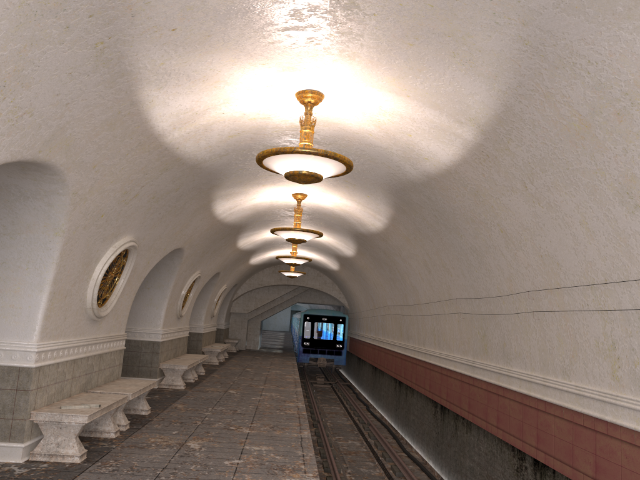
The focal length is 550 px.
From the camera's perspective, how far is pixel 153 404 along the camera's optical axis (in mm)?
9736

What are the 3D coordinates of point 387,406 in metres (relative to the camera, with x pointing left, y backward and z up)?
(-1.91, -15.79, -4.74)

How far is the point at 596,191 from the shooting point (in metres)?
4.43

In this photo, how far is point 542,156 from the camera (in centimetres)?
477

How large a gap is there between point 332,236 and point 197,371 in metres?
5.06

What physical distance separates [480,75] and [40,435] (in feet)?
19.4

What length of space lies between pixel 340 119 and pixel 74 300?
154 inches

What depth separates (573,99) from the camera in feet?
12.9

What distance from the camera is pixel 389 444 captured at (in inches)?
454

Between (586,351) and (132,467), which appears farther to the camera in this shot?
(132,467)

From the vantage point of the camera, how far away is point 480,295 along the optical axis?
799cm

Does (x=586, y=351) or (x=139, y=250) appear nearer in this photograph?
(x=586, y=351)

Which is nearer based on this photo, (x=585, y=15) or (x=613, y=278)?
(x=585, y=15)

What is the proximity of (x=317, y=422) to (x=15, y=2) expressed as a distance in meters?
12.5

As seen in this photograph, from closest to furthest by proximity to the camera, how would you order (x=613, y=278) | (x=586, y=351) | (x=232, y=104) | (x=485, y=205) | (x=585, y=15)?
(x=585, y=15) < (x=613, y=278) < (x=586, y=351) < (x=232, y=104) < (x=485, y=205)

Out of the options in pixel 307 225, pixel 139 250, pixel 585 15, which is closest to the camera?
pixel 585 15

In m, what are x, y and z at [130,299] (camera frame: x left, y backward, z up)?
(3.12, -9.11, -0.98)

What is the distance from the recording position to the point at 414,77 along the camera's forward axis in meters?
4.94

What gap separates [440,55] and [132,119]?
285cm

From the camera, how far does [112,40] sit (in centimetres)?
396

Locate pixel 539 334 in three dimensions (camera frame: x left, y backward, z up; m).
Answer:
(-2.49, -6.31, -1.08)

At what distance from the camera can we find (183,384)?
39.0 ft

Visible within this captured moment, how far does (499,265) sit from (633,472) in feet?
9.47
